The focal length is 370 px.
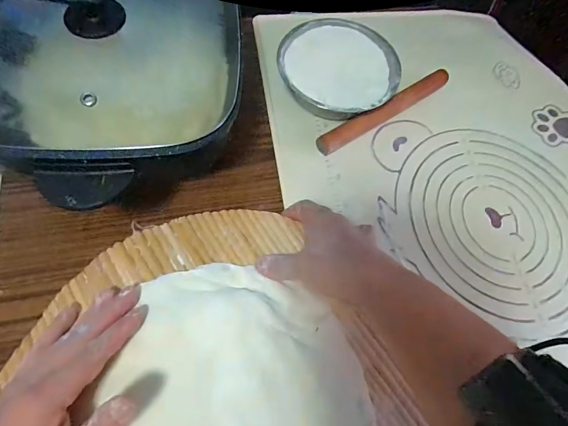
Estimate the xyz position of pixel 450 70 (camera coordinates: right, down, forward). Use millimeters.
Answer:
(260, -223, 575)

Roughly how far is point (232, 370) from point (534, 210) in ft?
1.48

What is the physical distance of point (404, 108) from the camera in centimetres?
55.1

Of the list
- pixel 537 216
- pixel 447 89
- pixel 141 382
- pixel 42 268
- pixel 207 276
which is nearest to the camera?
pixel 141 382

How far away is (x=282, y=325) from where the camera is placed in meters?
0.30

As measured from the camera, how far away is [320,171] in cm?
50.2

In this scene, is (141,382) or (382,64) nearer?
(141,382)

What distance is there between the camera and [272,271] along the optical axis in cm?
32.0

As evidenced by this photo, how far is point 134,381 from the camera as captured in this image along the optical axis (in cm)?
27.5

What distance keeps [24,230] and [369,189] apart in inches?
16.85

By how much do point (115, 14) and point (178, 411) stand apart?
38.2 centimetres

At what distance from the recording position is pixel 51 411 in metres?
0.23

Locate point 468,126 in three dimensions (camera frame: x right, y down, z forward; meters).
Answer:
(0.278, -0.131, 0.555)

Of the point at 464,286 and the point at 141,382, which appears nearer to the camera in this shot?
the point at 141,382

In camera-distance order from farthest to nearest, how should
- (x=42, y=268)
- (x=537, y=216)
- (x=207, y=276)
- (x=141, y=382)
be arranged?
(x=537, y=216) → (x=42, y=268) → (x=207, y=276) → (x=141, y=382)

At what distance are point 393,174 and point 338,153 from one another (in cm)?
8.2

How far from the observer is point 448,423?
22.9 centimetres

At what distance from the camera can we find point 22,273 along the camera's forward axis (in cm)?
42.5

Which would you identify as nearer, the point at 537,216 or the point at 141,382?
the point at 141,382

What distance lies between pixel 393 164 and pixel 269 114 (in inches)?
7.48

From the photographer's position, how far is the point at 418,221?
48.7 centimetres

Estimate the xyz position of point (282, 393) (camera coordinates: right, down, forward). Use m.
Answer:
(-0.001, 0.139, 0.285)

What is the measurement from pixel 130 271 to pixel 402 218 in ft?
1.10
